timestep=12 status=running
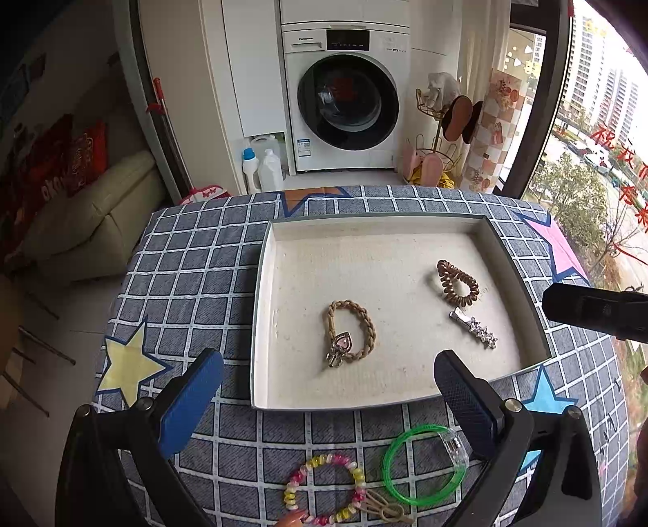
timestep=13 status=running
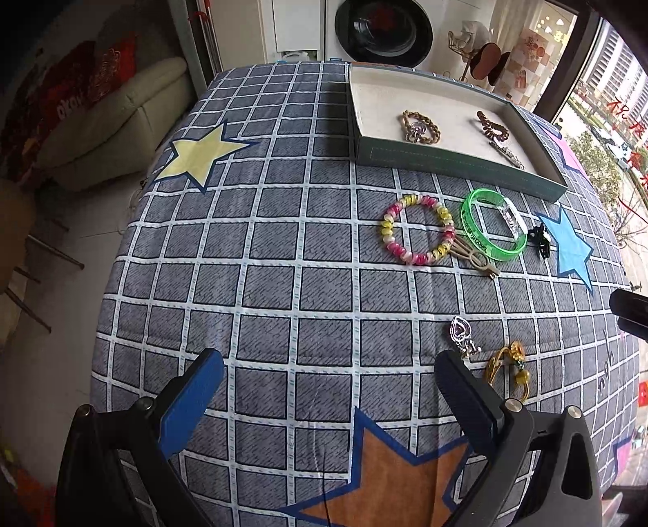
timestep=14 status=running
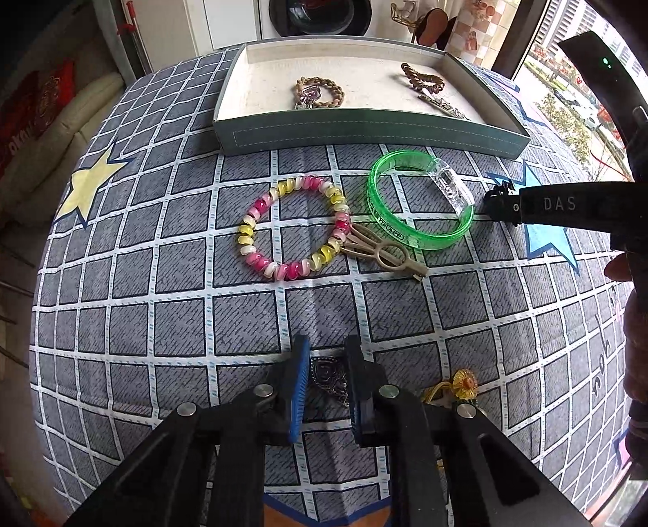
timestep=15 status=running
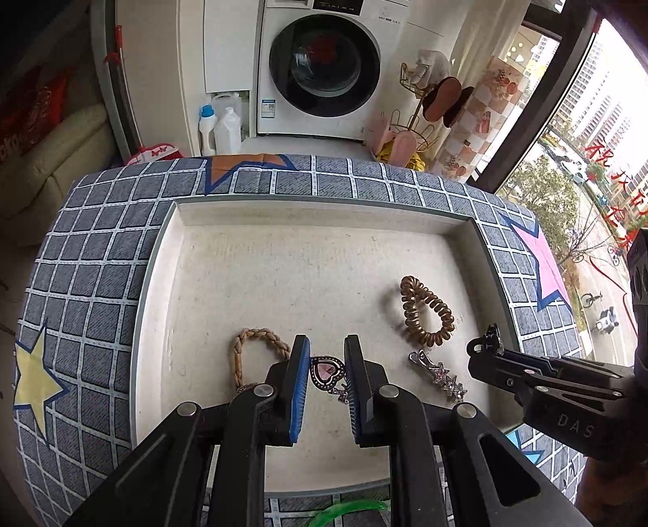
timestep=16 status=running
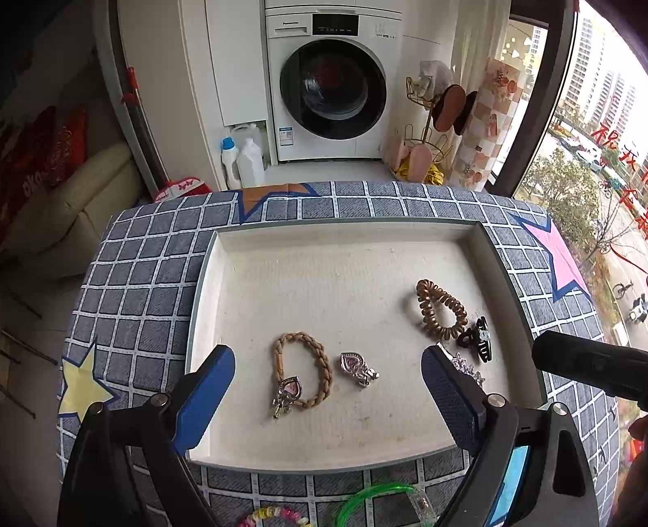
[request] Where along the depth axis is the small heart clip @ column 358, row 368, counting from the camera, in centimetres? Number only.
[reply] 18.3
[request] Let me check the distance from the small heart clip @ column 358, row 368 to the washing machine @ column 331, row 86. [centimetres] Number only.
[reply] 112.6
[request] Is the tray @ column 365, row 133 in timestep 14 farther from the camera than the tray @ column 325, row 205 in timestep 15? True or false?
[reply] False.
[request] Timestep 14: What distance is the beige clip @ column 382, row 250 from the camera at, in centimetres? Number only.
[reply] 14.6
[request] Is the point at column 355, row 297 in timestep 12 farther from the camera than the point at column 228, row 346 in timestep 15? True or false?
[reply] True.
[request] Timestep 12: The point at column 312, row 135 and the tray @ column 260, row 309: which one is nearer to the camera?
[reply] tray @ column 260, row 309
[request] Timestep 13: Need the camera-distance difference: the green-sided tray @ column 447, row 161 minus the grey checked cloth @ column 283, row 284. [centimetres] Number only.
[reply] 3.0
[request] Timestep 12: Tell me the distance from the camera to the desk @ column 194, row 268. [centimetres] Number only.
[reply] 30.1
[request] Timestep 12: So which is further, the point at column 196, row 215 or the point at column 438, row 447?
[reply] point at column 196, row 215
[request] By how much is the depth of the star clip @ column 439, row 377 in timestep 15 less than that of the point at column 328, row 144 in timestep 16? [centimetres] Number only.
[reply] 108.7
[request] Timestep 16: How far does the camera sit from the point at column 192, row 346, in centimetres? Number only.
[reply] 16.9
